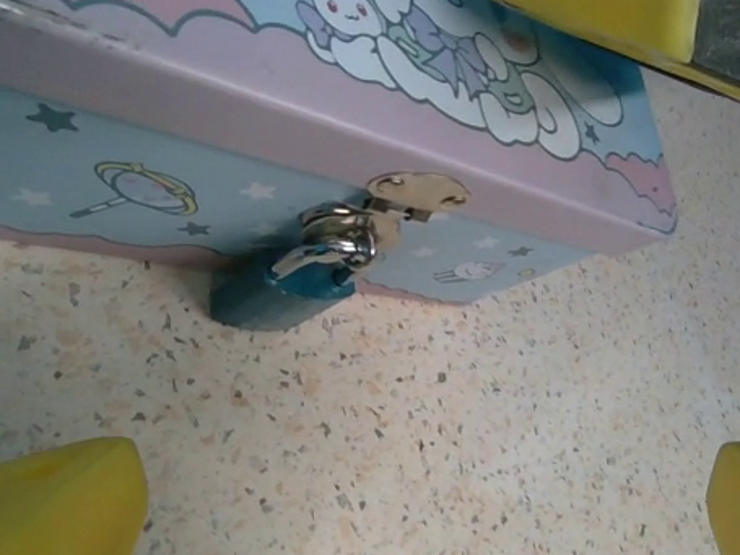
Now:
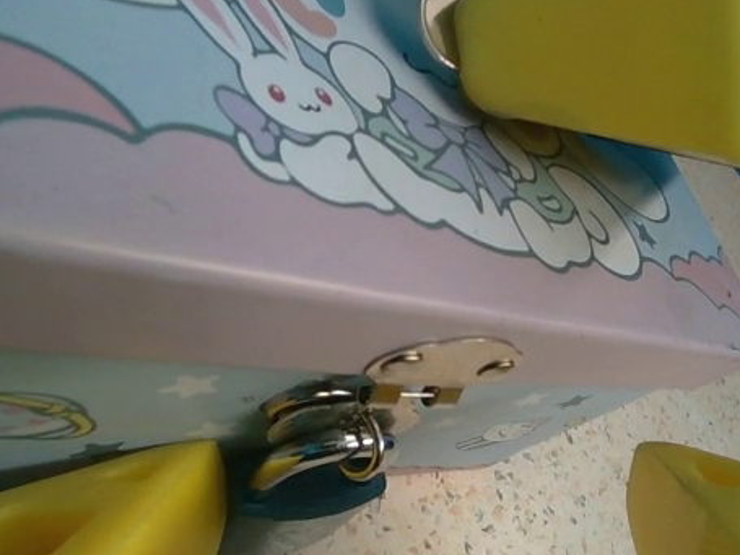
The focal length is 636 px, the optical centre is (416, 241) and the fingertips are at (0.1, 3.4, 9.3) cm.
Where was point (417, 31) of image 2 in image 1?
out of view
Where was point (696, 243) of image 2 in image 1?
[639, 147]
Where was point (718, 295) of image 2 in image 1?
[643, 187]
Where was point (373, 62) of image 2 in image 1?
out of view
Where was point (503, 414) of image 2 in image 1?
[467, 252]
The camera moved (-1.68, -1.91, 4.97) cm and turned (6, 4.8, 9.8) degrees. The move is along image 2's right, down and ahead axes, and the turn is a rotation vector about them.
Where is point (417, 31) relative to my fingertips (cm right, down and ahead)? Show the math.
In image 1: out of view, so can't triangulate
Estimated depth ≈ 9.2 cm
Right of the camera = (x − centre x) × depth / focal length = (417 − 416) × 9.2 / 636 = 0.0 cm
Down from the camera = (y − centre y) × depth / focal length = (31 − 241) × 9.2 / 636 = -3.0 cm
From the fingertips = (right, down, depth) − fingertips = (0.0, -3.0, 9.2) − (0.1, 3.4, 9.3) = (-0.1, -6.4, -0.1) cm
Between the fingers? no
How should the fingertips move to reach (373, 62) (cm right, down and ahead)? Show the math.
In image 1: out of view, so can't triangulate
Estimated depth ≈ 8.0 cm
Right of the camera = (x − centre x) × depth / focal length = (373 − 416) × 8.0 / 636 = -0.5 cm
Down from the camera = (y − centre y) × depth / focal length = (62 − 241) × 8.0 / 636 = -2.3 cm
From the fingertips = (right, down, depth) − fingertips = (-0.5, -2.3, 8.0) − (0.1, 3.4, 9.3) = (-0.6, -5.7, -1.3) cm
Between the fingers? no
